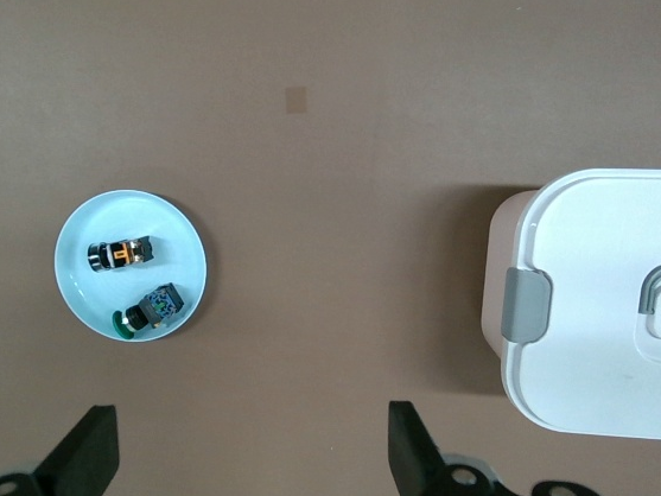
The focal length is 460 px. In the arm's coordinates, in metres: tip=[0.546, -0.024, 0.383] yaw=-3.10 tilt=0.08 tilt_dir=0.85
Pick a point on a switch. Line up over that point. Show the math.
Switch: pixel (148, 309)
Where the gripper would land: (295, 240)
Offset right in the image ≈ -0.173 m
Offset up in the image ≈ -0.074 m
Image right, in the arm's axes = (cos(yaw), sin(yaw)) = (cos(-3.10), sin(-3.10)) = (-0.999, -0.042)
Image up, in the arm's axes = (-sin(yaw), cos(yaw)) = (0.042, -0.999)
Move = offset right × image right + offset up × image up = -0.173 × (-0.999, -0.042) + (-0.074) × (0.042, -0.999) = (0.170, 0.081) m
Target = tip + move = (0.546, -0.024) + (0.170, 0.081) = (0.716, 0.057) m
Length of the move = √(0.170² + 0.081²) = 0.188 m
Lined up already (within 0.02 m)? 0.188 ≥ 0.02, so no
